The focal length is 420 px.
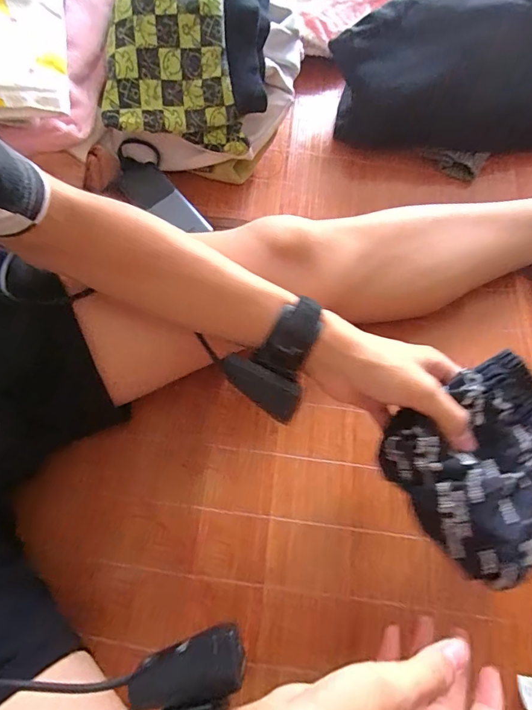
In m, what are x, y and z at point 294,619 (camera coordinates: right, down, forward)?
(0.026, 0.241, 0.396)

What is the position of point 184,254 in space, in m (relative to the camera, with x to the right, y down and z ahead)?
(-0.064, -0.078, 0.316)

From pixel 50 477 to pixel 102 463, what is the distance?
5.6 cm

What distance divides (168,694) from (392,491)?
0.268m

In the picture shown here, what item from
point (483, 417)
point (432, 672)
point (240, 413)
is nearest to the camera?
point (432, 672)

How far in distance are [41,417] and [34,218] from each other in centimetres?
17.4

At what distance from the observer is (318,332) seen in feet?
1.070

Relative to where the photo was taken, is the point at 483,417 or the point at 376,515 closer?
the point at 483,417

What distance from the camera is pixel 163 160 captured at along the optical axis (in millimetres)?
536

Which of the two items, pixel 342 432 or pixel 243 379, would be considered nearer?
pixel 243 379

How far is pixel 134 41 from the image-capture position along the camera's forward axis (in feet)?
1.441

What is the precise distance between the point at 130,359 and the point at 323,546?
260 millimetres

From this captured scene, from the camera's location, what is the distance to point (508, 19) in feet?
1.707

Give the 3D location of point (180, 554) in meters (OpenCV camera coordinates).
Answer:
(-0.083, 0.190, 0.407)

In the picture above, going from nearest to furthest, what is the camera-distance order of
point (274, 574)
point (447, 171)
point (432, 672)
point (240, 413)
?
point (432, 672)
point (274, 574)
point (240, 413)
point (447, 171)

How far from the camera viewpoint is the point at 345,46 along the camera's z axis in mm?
523

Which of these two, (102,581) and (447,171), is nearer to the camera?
(102,581)

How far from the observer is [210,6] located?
1.426 ft

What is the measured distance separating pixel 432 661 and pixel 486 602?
0.564 ft

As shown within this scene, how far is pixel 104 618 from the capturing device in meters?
0.395

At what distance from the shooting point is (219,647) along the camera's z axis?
0.881 ft

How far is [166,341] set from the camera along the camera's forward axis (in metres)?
0.381

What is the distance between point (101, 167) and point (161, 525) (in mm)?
420
